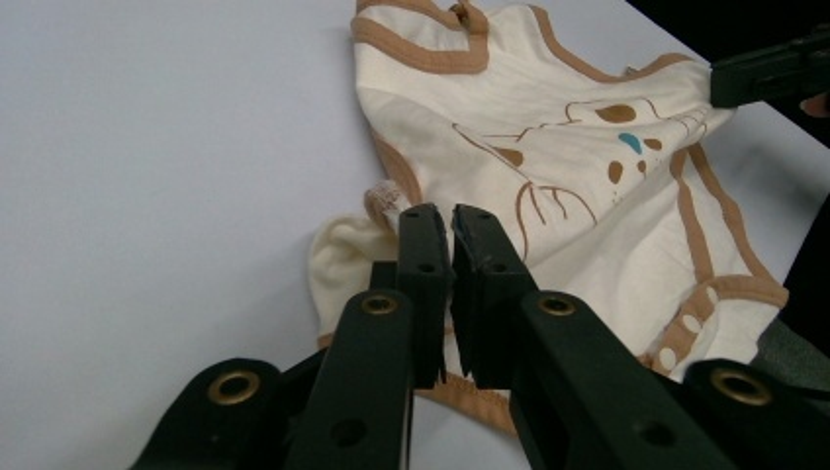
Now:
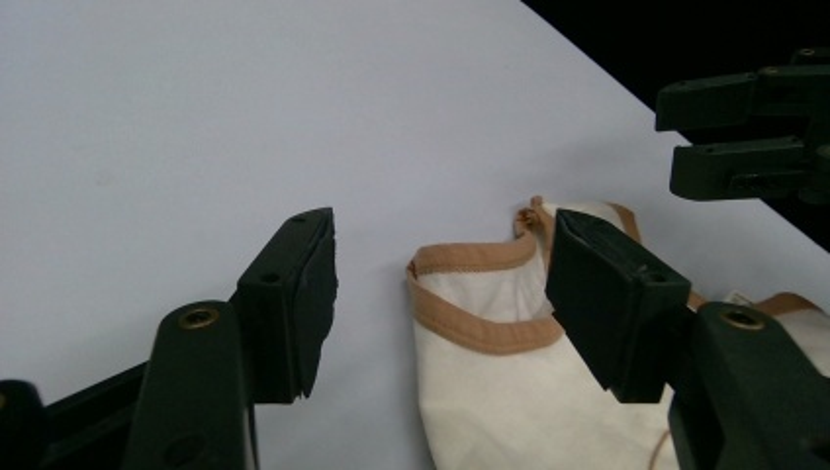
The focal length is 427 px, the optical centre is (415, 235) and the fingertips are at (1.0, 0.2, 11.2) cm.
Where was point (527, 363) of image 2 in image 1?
[445, 83]
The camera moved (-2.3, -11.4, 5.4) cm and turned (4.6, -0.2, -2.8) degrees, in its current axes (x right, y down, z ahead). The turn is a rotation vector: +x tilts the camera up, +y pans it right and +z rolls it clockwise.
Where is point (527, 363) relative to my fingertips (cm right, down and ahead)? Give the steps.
Same point in image 1: (445, 83)
Lens distortion: small
Without the rotation = (445, 83) rotated by (-4.6, 0.2, 2.8) degrees = (452, 122)
Disparity in y = 122 − 363 = -241 px
Pixels from centre = 122 − 235 = -113 px
Depth = (focal length × move down − pixels from centre × move ahead) / disparity = (427 × (-11.4) − (-113) × 5.4) / (-241) = (-4867.8 − (-610.2)) / (-241) = -4257.6 / (-241) = 17.7 cm
Right of the camera = (x − centre x) × depth / focal length = (527 − 415) × 17.7 / 427 = 4.6 cm
Down from the camera = (y − centre y) × depth / focal length = (363 − 235) × 17.7 / 427 = 5.3 cm
From the fingertips = (right, down, depth) − fingertips = (4.6, 5.3, 17.7) − (1.0, 0.2, 11.2) = (3.6, 5.1, 6.5) cm
If I closed now, would that point be between the fingertips? no
